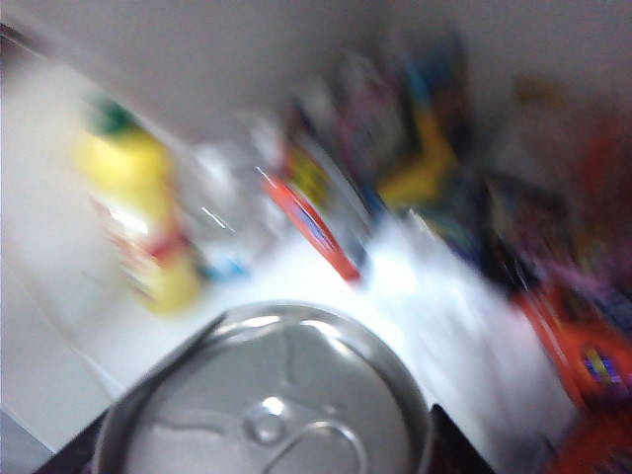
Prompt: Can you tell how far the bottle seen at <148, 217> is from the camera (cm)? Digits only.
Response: 35.7

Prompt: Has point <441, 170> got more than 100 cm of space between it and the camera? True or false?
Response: False

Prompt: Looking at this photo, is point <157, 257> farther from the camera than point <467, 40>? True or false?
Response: False

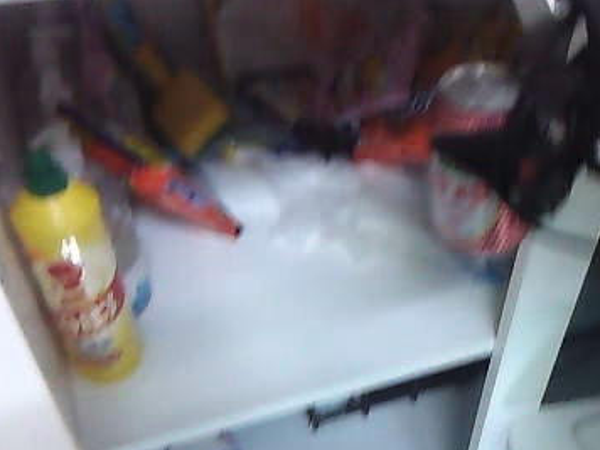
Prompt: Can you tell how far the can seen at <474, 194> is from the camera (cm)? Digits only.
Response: 46.2

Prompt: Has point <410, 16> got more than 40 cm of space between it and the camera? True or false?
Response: True

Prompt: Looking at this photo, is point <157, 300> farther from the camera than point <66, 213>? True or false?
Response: True

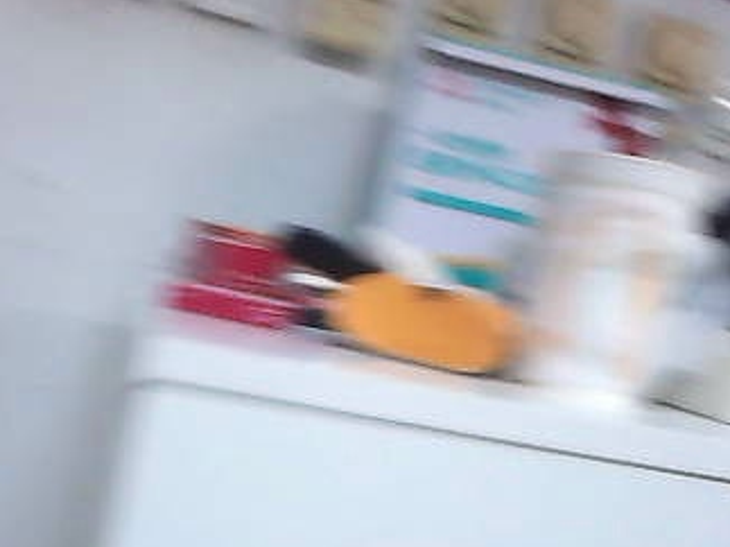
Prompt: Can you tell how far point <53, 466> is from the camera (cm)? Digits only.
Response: 105.5

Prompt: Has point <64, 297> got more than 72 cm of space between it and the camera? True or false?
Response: True

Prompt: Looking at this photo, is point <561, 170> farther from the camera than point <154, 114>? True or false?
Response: False

